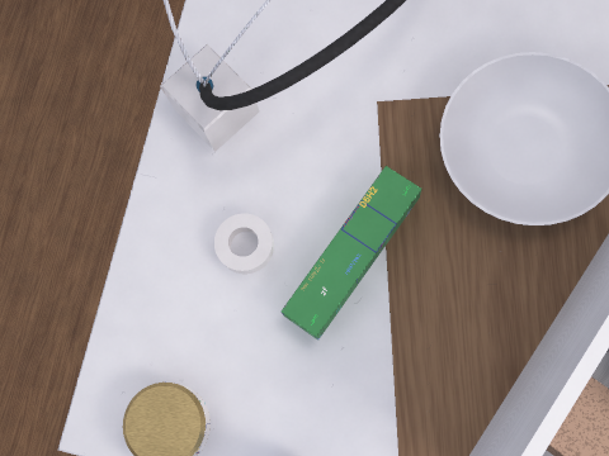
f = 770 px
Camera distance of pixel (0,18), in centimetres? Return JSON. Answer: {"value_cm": 189}
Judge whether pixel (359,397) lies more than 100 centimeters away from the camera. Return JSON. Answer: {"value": false}
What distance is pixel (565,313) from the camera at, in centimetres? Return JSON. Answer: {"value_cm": 75}
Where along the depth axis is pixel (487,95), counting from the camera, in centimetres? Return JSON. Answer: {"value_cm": 83}
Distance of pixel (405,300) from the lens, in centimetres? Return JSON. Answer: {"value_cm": 80}
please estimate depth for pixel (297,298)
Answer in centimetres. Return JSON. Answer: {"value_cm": 77}
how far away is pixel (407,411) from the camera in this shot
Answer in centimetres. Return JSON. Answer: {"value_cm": 77}
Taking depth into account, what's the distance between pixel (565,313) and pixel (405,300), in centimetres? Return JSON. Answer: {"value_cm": 16}
